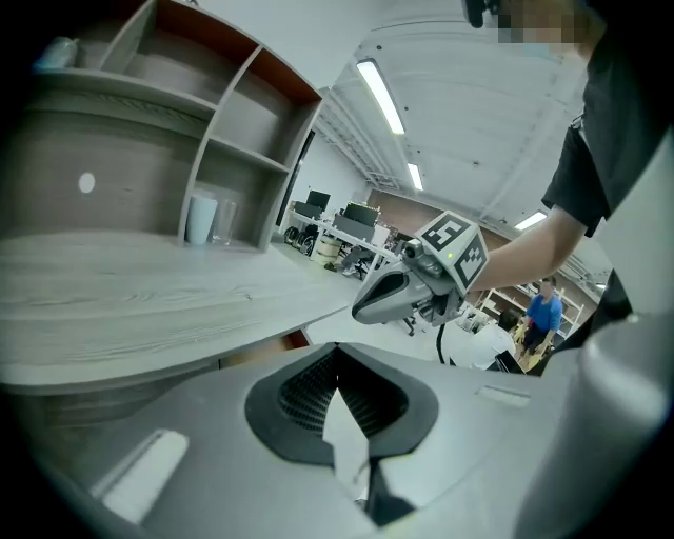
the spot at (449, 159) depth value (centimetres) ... 232
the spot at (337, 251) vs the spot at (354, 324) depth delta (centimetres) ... 168
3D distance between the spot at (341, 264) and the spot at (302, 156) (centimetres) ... 268
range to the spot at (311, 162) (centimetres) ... 344
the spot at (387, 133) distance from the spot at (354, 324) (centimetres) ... 338
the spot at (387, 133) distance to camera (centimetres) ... 246
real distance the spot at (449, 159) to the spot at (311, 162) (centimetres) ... 302
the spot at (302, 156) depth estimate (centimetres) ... 323
